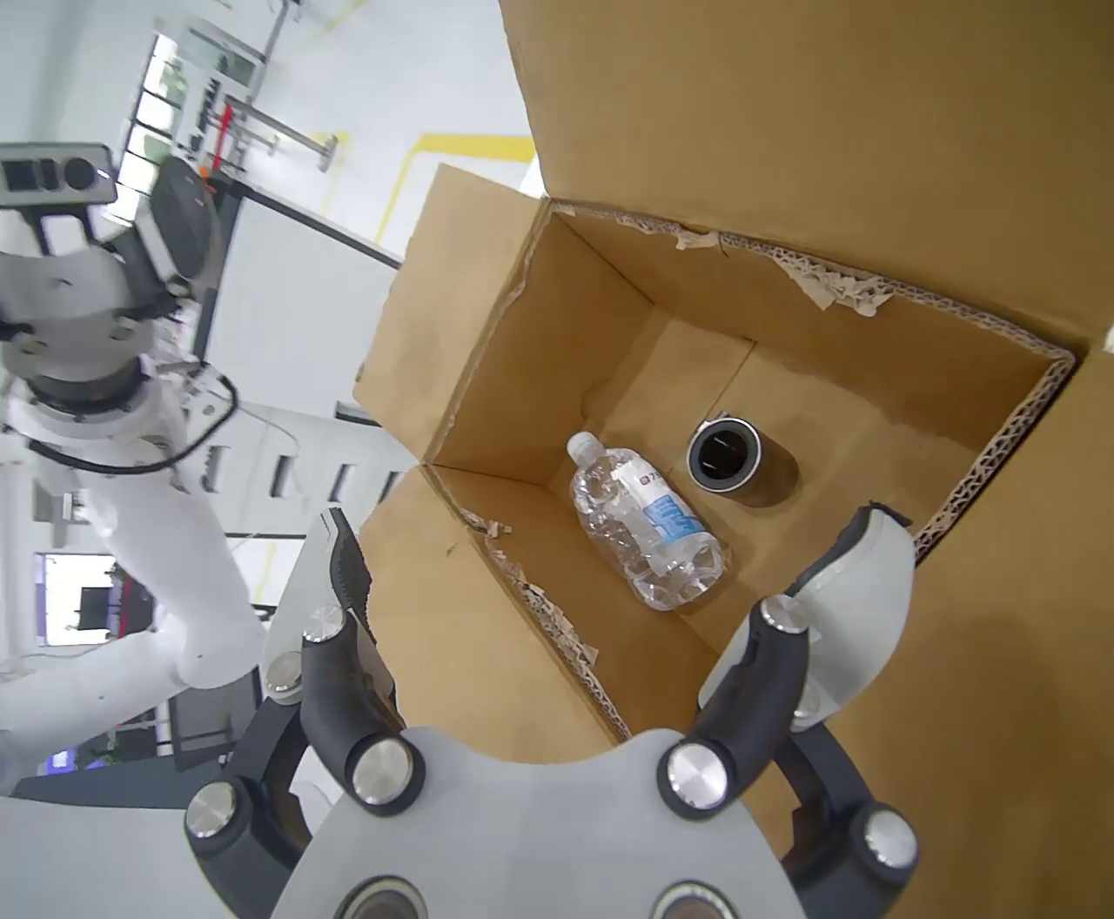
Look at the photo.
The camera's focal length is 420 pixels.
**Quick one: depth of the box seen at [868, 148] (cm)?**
12.8 cm

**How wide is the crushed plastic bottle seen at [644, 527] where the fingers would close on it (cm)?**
7.8 cm

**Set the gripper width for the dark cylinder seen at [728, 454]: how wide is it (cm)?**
4.7 cm

